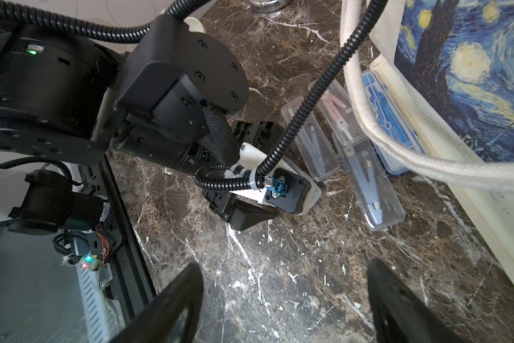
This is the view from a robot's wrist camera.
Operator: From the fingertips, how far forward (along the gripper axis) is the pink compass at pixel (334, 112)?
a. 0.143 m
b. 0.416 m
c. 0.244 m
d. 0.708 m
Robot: c
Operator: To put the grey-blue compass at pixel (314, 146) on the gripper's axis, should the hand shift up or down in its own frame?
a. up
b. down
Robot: b
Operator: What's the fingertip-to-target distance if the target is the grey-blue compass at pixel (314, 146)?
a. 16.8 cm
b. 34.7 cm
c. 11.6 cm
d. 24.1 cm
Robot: d
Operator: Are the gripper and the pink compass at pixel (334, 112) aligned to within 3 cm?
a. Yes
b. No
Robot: b
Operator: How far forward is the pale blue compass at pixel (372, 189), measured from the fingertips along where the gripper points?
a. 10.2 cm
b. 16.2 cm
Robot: b
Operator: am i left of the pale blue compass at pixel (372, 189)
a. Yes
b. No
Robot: a
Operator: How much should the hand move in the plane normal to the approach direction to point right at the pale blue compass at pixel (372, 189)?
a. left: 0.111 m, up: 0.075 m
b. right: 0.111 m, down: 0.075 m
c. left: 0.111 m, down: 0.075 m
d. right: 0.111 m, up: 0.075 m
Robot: b
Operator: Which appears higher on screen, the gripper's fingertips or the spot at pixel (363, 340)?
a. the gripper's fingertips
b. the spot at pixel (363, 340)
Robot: a
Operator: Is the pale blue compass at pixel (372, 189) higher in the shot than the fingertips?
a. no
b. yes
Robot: b
